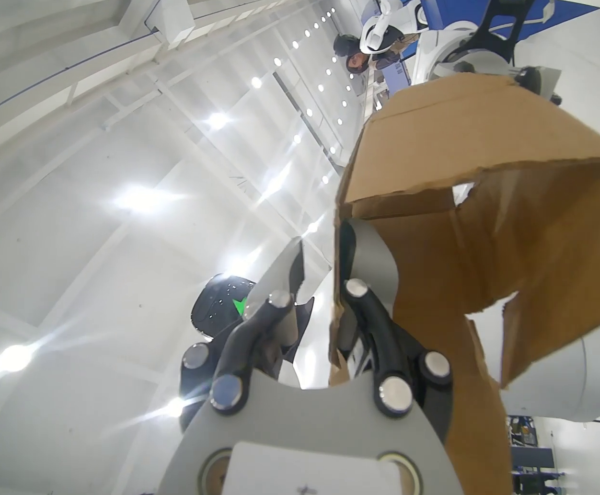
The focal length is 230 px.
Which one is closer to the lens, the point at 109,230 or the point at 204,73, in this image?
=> point at 109,230
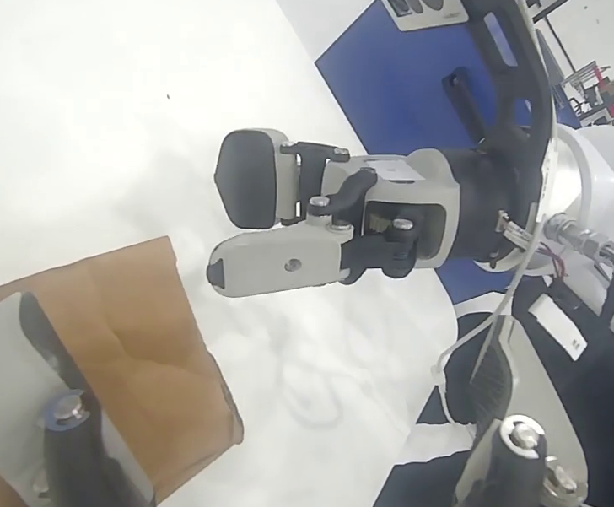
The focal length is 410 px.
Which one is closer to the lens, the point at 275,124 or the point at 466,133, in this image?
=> point at 275,124
